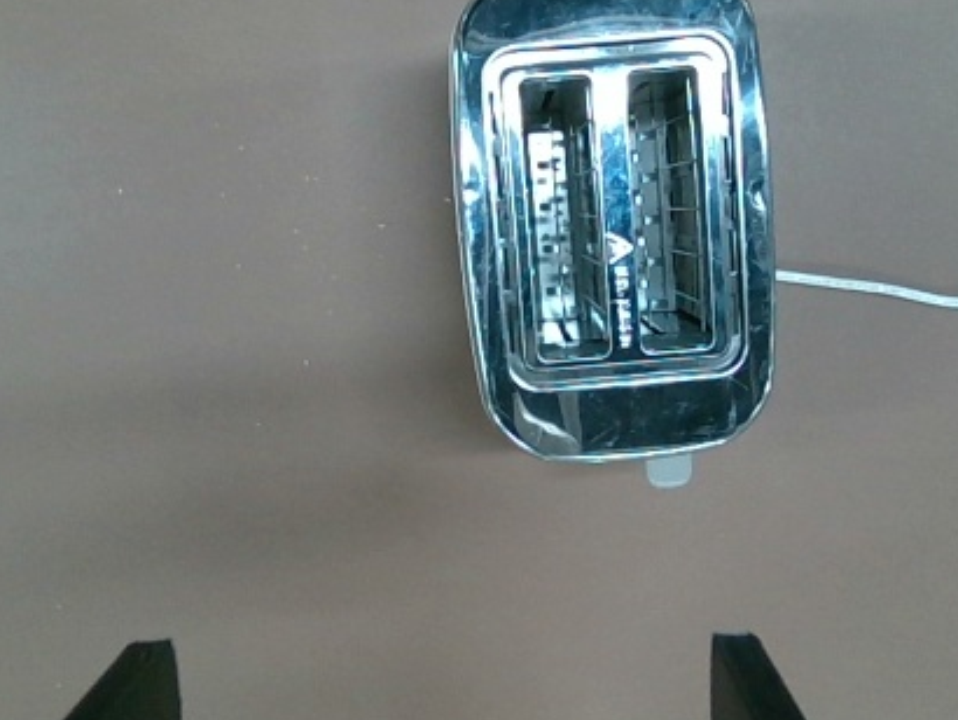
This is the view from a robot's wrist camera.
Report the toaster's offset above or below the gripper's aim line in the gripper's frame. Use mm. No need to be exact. up 54
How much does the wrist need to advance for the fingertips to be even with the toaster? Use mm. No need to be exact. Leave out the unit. 296
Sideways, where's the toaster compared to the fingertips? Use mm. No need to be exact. right 66
